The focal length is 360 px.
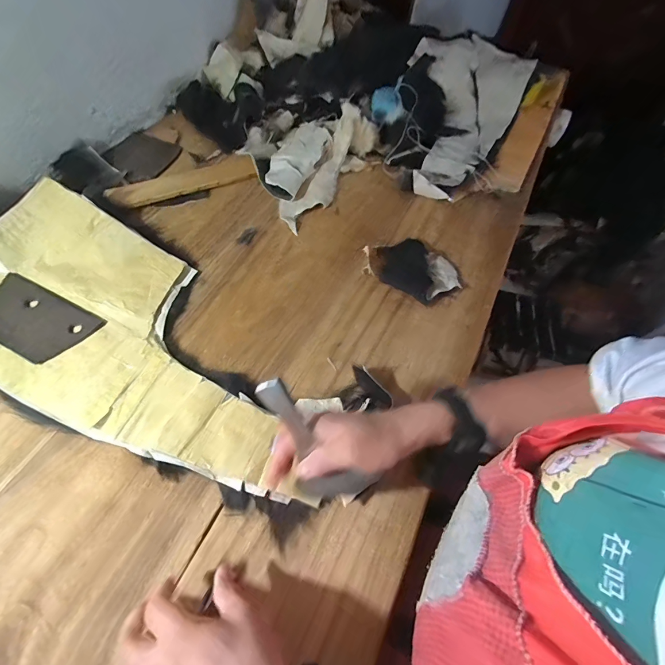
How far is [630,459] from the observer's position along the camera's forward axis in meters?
0.22

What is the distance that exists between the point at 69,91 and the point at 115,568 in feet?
2.58

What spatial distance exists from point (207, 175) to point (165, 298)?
275 mm

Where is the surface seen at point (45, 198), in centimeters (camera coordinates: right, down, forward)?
(-44.0, -20.5, 55.2)

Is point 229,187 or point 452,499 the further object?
point 229,187

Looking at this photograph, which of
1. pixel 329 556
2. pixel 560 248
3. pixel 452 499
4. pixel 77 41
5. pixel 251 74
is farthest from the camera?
pixel 560 248

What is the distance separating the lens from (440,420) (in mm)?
347

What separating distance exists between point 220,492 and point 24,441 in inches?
9.61

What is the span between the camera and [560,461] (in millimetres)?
255

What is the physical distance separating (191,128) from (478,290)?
678 millimetres

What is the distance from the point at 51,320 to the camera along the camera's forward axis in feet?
1.63

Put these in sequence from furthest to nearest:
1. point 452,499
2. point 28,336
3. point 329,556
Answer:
point 28,336, point 452,499, point 329,556

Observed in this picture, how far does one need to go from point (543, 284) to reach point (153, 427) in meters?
1.96

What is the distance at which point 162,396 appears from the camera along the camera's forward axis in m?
0.44

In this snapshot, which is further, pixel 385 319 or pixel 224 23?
pixel 224 23

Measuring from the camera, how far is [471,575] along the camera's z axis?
248mm

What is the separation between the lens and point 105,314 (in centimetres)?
50.7

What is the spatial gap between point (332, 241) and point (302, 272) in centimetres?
8.7

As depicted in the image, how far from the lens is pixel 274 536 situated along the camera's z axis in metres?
0.39

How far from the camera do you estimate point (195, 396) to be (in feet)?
1.45

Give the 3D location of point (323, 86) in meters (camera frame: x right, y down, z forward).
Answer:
(-0.019, -0.523, 0.766)

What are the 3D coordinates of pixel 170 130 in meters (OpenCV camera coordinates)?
(-0.345, -0.432, 0.770)
